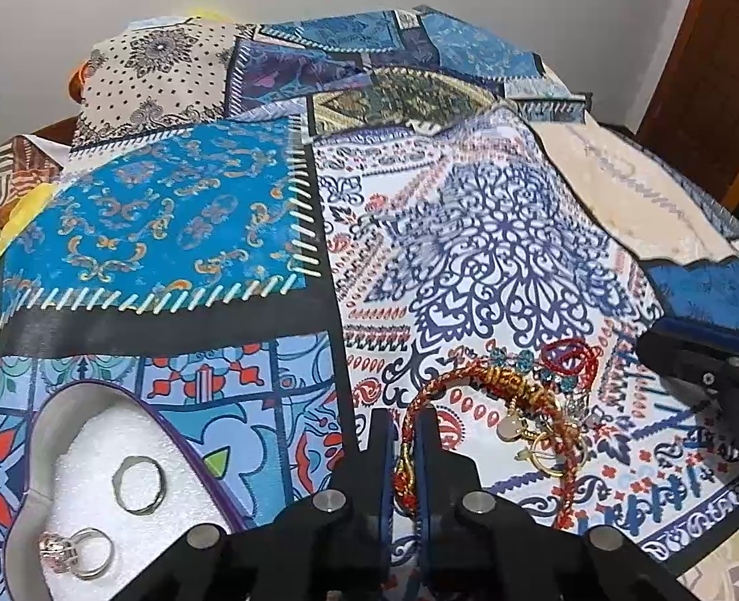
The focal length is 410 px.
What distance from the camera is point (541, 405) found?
0.12 m

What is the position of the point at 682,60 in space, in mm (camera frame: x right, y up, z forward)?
(1477, 1215, 1292)

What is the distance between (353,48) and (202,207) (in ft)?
1.73

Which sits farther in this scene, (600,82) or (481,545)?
(600,82)

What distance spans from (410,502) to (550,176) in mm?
211

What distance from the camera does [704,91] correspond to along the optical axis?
121.9 cm

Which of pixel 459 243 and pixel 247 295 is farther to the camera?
pixel 247 295

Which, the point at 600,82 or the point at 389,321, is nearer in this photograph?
the point at 389,321

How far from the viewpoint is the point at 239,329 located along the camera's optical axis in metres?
0.19

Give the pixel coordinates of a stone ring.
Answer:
(74,556)

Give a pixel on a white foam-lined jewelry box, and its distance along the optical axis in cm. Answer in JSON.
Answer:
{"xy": [94, 490], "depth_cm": 10.9}

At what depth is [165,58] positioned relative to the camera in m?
0.42

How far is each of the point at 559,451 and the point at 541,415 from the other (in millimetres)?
14

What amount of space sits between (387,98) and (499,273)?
31.3 cm

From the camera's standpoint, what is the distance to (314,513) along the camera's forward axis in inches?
2.90

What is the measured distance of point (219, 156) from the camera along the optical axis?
0.29 m

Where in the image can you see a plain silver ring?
(140, 484)

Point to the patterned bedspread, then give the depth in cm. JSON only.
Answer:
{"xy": [473, 263], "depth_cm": 16.2}

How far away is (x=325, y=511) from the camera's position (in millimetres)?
74

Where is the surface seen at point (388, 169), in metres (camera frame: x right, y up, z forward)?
(0.011, 0.088, 0.266)

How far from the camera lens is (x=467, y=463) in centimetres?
9.2
